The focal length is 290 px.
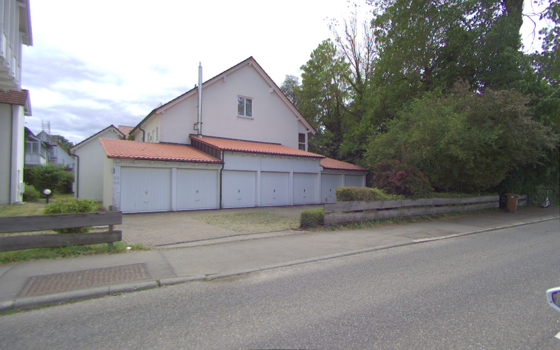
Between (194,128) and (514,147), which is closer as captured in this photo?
(514,147)

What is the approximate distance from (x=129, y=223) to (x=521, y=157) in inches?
709

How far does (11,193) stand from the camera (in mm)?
19622

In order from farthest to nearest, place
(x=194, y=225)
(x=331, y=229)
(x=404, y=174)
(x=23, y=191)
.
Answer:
(x=23, y=191), (x=404, y=174), (x=194, y=225), (x=331, y=229)

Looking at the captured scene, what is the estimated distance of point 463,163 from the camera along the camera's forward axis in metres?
13.0

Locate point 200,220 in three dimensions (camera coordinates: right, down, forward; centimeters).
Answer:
(-302, 155, 1060)

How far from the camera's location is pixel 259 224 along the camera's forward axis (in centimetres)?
986

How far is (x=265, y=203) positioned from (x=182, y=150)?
5703 millimetres

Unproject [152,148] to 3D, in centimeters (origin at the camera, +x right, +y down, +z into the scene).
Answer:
(-678, -143, 1501)

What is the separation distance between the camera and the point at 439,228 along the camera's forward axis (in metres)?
8.97

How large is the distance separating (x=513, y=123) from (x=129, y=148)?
18.6 metres

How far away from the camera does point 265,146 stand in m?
18.5

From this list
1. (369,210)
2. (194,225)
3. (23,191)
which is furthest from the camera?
(23,191)

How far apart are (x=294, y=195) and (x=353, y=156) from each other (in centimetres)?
1109

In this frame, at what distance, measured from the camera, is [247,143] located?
1881cm

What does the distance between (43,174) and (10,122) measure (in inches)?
326

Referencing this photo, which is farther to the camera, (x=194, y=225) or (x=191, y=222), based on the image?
(x=191, y=222)

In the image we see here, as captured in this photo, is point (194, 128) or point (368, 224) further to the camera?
point (194, 128)

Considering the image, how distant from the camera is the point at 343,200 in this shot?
9212 mm

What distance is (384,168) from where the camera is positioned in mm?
11909

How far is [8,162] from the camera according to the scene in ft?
64.1

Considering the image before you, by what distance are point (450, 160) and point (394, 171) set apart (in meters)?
5.56

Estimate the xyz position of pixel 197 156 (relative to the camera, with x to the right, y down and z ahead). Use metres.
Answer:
(-4.41, -1.01, 14.87)
